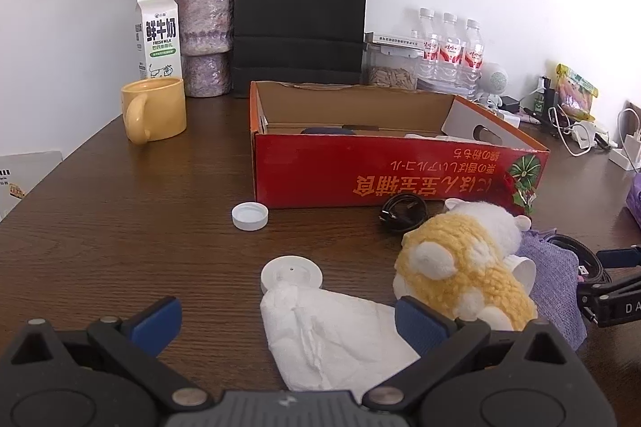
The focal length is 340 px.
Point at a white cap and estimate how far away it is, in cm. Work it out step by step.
Pixel: (250, 215)
Edge pixels: (231, 216), (268, 216)
Span in the image = 268 − 231 = 37 px
Physical span ≈ 3.0 cm
Depth = focal length × physical span / span in the image = 340 × 3.0 / 37 = 27.6 cm
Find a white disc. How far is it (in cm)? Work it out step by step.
Pixel: (291, 276)
Edge pixels: (260, 276), (320, 269)
Span in the image = √((320 − 260)² + (276 − 269)²) = 60 px
Physical span ≈ 4.0 cm
Depth = focal length × physical span / span in the image = 340 × 4.0 / 60 = 22.7 cm
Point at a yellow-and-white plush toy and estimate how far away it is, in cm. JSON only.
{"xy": [461, 271], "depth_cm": 15.3}
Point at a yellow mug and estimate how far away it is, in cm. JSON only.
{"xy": [154, 114], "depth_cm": 41.4}
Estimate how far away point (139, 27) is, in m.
0.505
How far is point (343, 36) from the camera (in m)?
0.575
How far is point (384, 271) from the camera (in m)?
0.235
